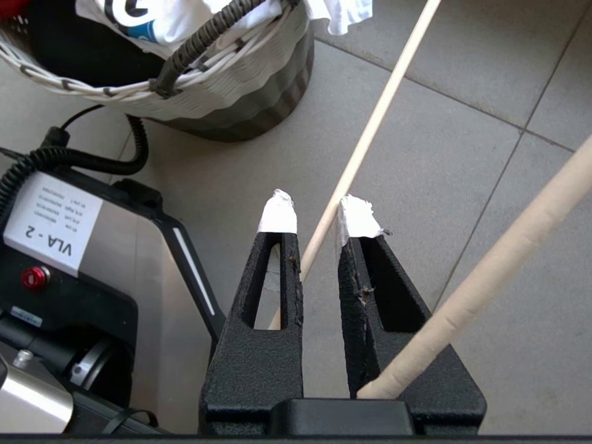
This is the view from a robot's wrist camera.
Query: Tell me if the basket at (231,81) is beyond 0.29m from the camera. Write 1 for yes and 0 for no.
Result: 1
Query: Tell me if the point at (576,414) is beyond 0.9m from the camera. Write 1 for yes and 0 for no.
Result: 0
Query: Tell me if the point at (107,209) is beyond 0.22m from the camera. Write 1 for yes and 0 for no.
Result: 1
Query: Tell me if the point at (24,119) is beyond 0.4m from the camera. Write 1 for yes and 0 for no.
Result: 1
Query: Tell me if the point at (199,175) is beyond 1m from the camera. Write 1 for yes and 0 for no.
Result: 0
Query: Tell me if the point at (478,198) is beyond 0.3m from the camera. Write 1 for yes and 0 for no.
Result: 1
